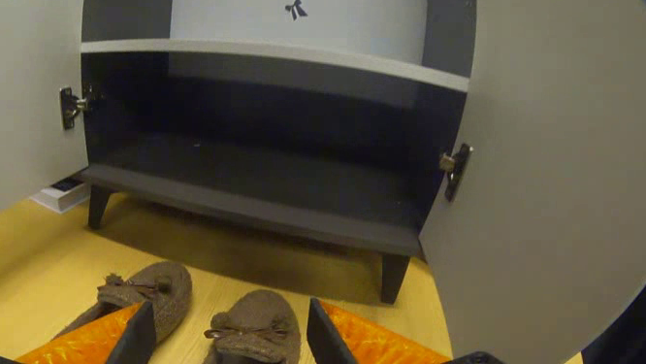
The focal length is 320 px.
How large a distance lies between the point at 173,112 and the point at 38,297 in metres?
0.459

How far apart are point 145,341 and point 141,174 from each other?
314 millimetres

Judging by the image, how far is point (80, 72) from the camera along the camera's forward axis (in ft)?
0.936

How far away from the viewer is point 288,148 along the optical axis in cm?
55.6

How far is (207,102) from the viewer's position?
53.7cm

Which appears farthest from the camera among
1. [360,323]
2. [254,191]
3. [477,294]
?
[254,191]

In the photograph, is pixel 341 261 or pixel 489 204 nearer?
pixel 489 204

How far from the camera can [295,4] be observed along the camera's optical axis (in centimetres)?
48.2

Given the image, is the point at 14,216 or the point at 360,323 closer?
the point at 360,323

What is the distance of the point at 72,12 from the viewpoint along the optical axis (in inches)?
9.23

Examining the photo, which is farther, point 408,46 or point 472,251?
point 408,46

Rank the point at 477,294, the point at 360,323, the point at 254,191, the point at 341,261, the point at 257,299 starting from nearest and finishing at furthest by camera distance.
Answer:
the point at 360,323 → the point at 477,294 → the point at 257,299 → the point at 254,191 → the point at 341,261

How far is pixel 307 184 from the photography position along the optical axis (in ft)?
1.385

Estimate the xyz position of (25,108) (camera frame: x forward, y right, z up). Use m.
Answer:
(0.214, -0.319, 0.097)

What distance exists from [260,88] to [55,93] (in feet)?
1.137

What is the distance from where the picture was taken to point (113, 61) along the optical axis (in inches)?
13.65

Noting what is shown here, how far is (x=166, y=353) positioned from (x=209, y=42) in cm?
36.5

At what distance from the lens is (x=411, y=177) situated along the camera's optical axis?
49.4 centimetres

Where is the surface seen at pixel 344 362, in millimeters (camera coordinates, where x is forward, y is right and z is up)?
(93, 13, -71)

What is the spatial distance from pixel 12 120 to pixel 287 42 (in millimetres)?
468

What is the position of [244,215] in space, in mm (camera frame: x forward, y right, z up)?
(321, -82, -40)

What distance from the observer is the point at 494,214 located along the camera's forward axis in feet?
0.695

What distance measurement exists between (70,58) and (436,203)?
18.77 inches
